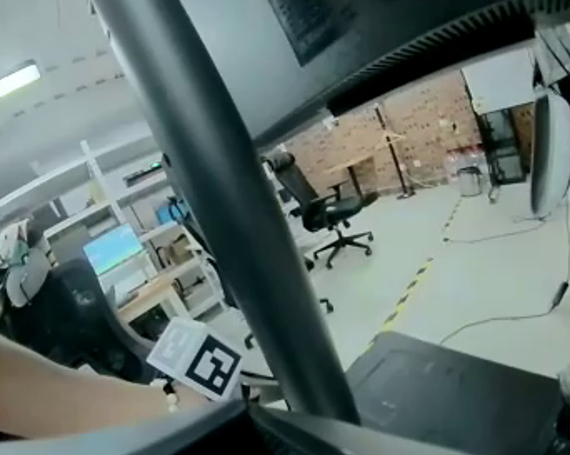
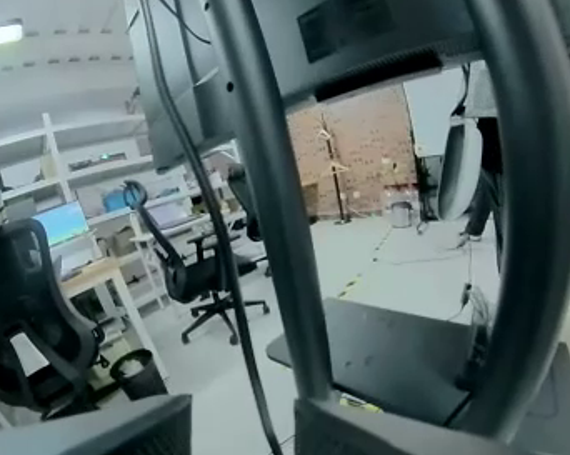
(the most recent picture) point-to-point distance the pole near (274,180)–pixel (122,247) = 239.7 cm
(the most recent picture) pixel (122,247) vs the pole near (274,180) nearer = the pole near (274,180)
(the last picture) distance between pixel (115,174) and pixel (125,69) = 150.9 cm
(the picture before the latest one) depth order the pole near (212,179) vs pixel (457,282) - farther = pixel (457,282)
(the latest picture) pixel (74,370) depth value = 64.4 cm
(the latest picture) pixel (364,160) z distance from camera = 381.0 cm
